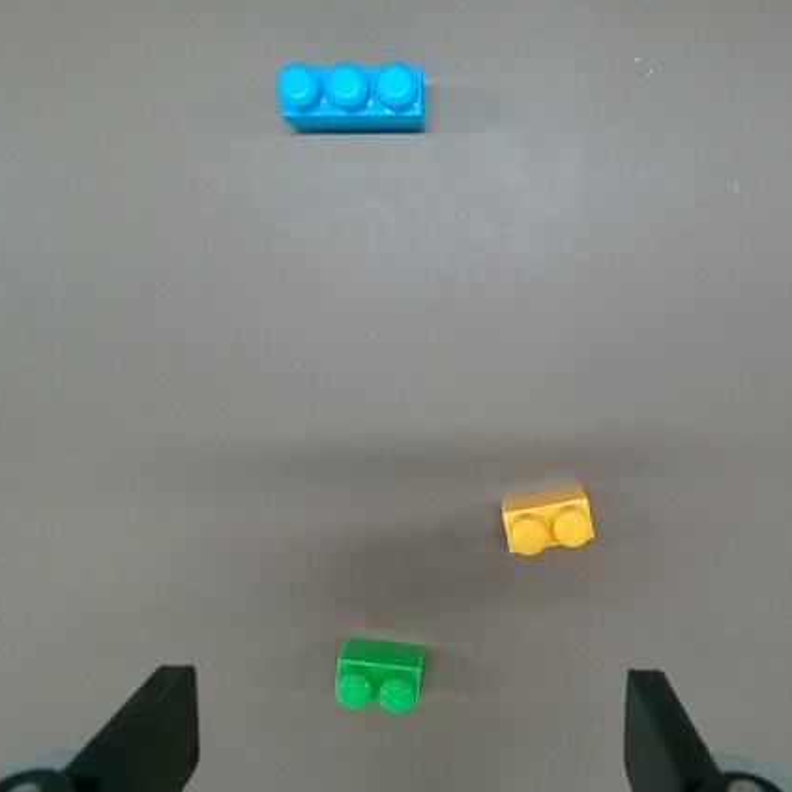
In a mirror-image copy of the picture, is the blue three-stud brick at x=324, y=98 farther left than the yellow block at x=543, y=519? no
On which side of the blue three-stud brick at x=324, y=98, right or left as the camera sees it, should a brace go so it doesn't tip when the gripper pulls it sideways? right
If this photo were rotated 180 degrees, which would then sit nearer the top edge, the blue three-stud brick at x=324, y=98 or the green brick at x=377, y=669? the green brick
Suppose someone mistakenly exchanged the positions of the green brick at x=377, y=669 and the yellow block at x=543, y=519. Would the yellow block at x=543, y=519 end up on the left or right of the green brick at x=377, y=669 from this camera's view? left
